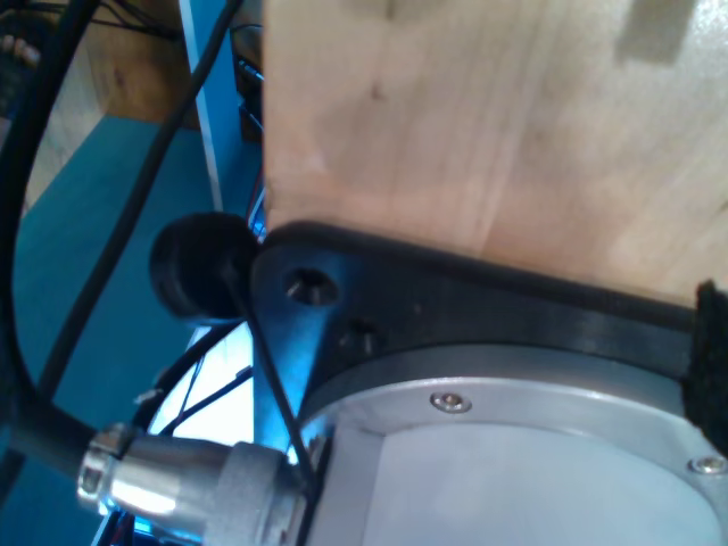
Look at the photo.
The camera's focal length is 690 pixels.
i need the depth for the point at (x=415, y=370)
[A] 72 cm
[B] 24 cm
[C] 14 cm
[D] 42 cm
C
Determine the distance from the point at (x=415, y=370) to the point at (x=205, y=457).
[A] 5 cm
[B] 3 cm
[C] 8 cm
A
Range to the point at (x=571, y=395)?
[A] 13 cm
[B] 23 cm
A
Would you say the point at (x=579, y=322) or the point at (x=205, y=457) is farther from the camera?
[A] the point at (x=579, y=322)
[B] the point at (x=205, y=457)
B
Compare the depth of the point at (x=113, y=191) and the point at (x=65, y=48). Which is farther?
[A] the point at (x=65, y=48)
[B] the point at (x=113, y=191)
B
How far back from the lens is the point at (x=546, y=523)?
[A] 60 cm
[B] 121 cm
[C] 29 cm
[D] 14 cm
D
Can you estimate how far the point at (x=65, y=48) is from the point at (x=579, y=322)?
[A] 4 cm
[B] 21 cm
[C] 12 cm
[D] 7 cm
B
